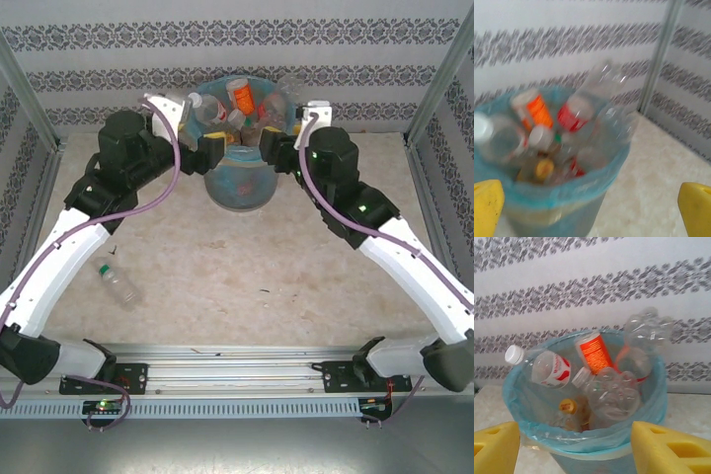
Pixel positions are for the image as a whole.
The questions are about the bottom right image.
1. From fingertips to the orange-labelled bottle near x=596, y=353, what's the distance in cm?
roughly 30.0cm
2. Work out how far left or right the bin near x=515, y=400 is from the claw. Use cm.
From here, 9.4cm to the left.
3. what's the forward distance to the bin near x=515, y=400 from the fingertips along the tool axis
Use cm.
Approximately 18.3cm.
